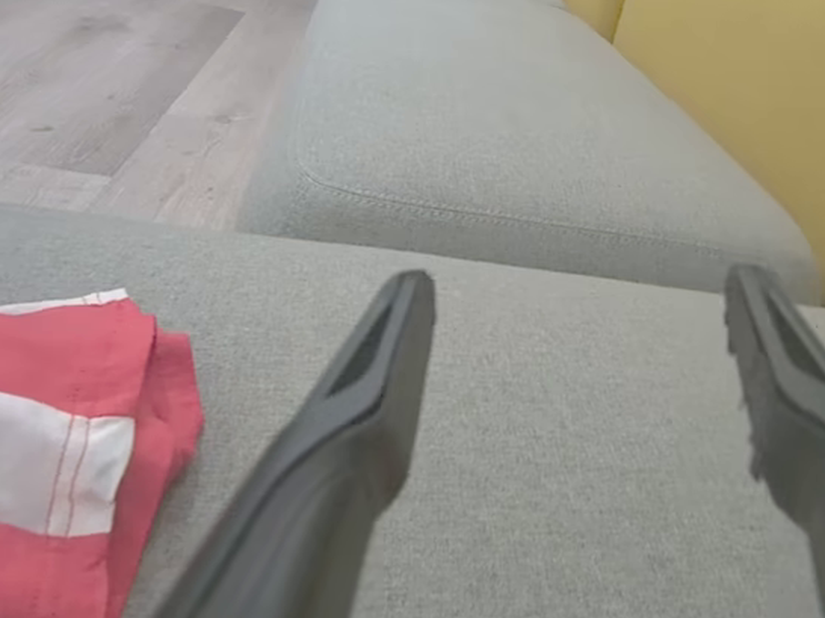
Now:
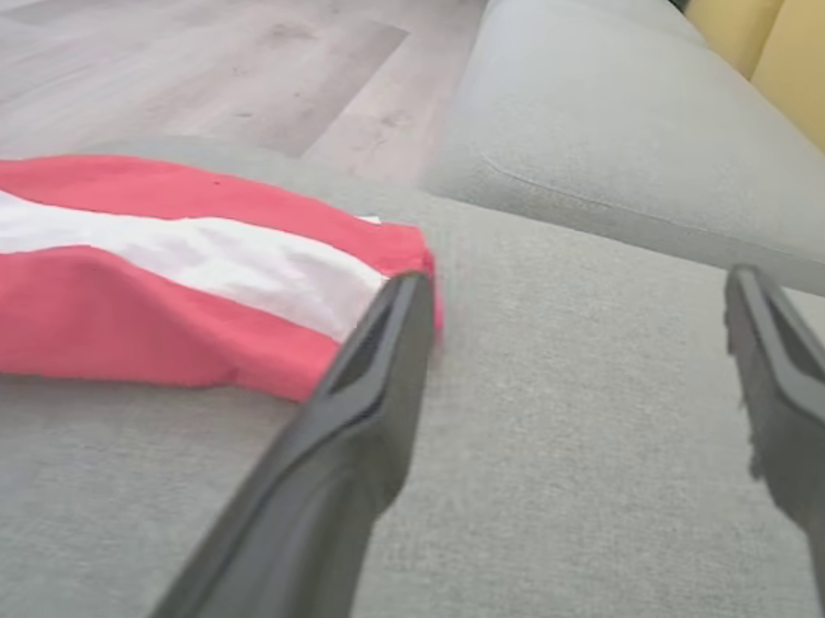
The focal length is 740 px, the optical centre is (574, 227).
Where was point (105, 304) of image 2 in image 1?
out of view
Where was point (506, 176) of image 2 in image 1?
[331, 188]
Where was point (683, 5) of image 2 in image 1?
out of view
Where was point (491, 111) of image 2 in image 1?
[313, 109]
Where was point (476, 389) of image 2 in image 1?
hidden
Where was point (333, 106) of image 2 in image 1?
[156, 107]
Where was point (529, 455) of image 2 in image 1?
out of view
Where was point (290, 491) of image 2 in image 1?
on the gripper
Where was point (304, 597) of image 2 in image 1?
on the gripper
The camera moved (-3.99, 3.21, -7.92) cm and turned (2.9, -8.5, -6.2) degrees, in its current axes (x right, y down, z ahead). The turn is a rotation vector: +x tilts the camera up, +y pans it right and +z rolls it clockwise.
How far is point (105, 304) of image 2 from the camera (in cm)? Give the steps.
Same point in image 1: out of view, so can't triangulate
Depth ≈ 26.1 cm
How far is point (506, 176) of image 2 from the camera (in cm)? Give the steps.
Same point in image 1: (331, 188)
Lens distortion: small
With the camera's turn undone = (331, 188) rotated by (-2.9, 8.5, 6.2) degrees = (451, 207)
Parallax in x = 451 - 506 = -55 px
Pixels from centre = 451 - 574 = -123 px
Depth = (focal length * move right - pixels from centre * move ahead) / parallax = (740 * (-3.99) - (-123) * (-7.92)) / (-55) = (-2952.6 - 974.16) / (-55) = -3926.76 / (-55) = 71.4 cm
